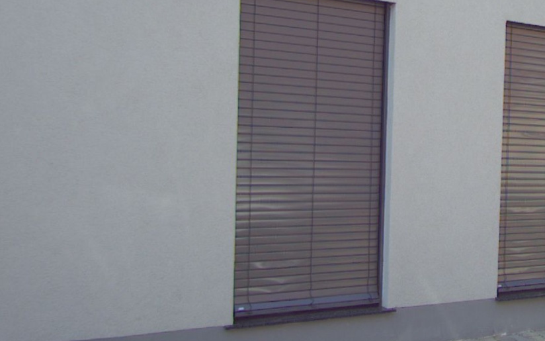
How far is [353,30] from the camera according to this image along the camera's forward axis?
4789 millimetres

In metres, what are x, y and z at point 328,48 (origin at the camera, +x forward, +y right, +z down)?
(4.71, 0.41, -0.85)

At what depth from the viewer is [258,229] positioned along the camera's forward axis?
15.1 feet

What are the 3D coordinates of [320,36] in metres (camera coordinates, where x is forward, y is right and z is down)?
(4.69, 0.35, -0.93)

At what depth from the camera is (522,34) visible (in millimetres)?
5310

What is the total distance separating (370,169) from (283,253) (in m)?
0.89

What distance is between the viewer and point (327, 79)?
15.6 ft

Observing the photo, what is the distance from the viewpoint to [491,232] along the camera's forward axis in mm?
5150

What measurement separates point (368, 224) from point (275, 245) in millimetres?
734

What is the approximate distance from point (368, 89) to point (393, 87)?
194mm

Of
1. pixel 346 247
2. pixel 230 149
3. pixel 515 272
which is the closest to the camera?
pixel 230 149

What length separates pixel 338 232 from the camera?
4.80 m

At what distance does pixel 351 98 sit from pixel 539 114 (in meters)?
1.84

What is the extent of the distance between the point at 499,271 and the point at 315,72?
2251 mm

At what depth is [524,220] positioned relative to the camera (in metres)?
5.40

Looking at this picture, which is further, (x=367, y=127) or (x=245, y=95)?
(x=367, y=127)

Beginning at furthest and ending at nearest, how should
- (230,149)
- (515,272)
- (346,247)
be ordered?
(515,272)
(346,247)
(230,149)

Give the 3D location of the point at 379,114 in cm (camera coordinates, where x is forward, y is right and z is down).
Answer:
(480, 80, -40)

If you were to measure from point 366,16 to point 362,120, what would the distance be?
744mm

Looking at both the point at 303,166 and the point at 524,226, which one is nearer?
the point at 303,166

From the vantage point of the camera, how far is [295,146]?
4684 millimetres

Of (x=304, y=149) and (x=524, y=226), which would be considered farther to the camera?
(x=524, y=226)

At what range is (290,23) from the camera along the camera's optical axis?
4608 millimetres
